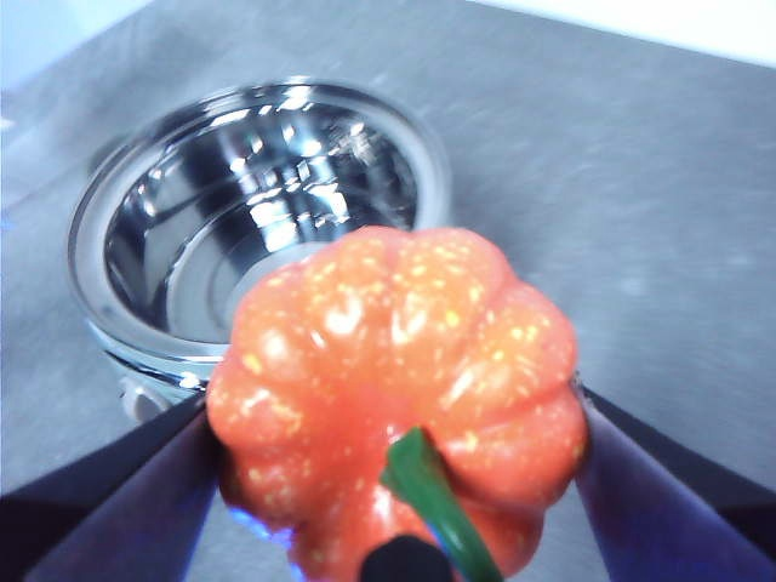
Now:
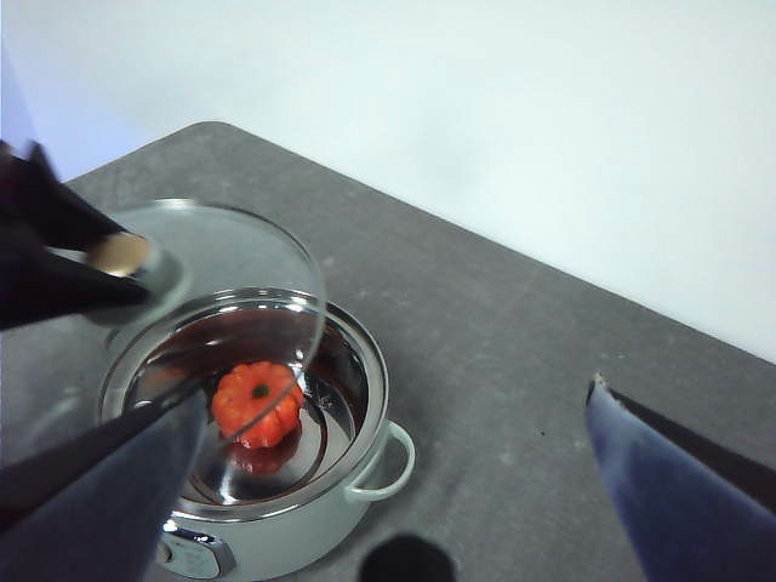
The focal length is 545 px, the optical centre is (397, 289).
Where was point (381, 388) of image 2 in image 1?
[438, 189]
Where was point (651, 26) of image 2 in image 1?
out of view
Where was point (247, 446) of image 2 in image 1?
hidden
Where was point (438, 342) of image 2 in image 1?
[525, 156]
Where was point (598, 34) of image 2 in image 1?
out of view
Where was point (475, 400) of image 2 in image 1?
[582, 220]
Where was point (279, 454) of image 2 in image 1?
hidden
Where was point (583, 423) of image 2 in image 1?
[743, 233]
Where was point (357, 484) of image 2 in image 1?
hidden
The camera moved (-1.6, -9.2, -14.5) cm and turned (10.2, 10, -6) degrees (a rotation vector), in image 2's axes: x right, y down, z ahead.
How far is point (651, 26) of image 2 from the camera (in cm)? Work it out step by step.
Match in image 1: out of view, so can't triangulate
Estimated depth ≈ 59.8 cm
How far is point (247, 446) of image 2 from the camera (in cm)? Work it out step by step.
Match in image 1: hidden, so can't triangulate
Estimated depth ≈ 51.4 cm
